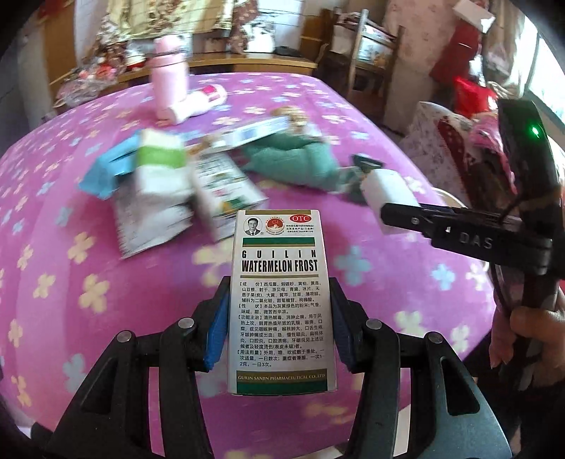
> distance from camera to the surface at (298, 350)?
It's 3.3 in away.
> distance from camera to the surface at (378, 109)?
It's 49.7 in away.
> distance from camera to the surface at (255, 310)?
It's 3.7 in away.
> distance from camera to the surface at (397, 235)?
It's 8.9 in away.
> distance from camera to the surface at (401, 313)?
It's 6.7 in away.
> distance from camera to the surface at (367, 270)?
It's 7.6 in away.
